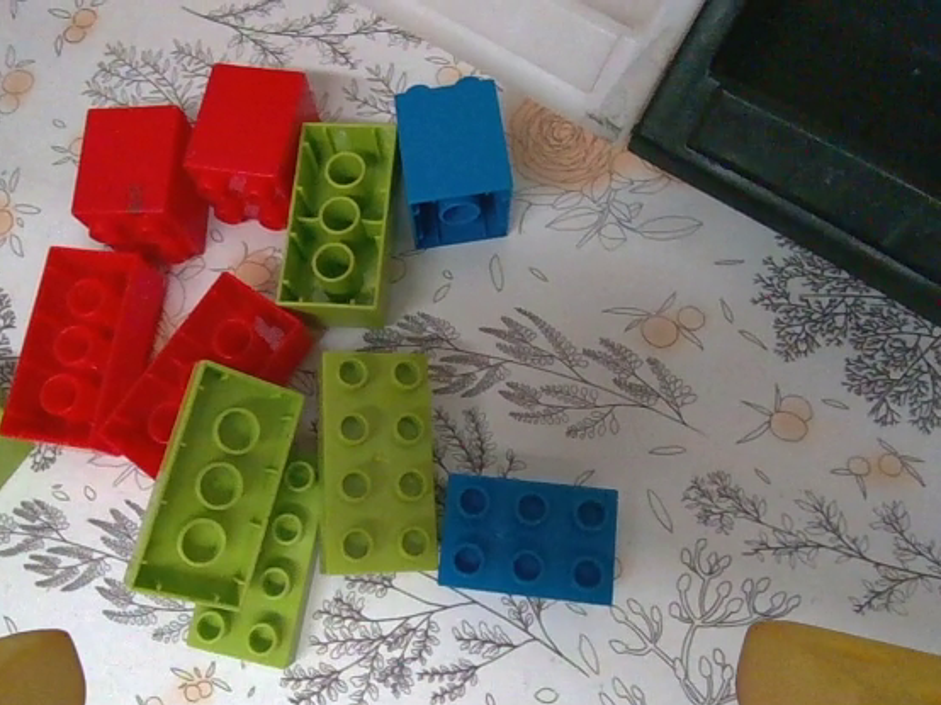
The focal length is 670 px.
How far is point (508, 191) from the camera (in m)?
0.196
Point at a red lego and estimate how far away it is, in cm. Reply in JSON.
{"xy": [255, 109], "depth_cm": 20.9}
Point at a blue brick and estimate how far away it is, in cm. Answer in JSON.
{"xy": [535, 539], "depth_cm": 18.3}
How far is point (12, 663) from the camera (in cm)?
7.9
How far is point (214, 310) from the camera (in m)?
0.206
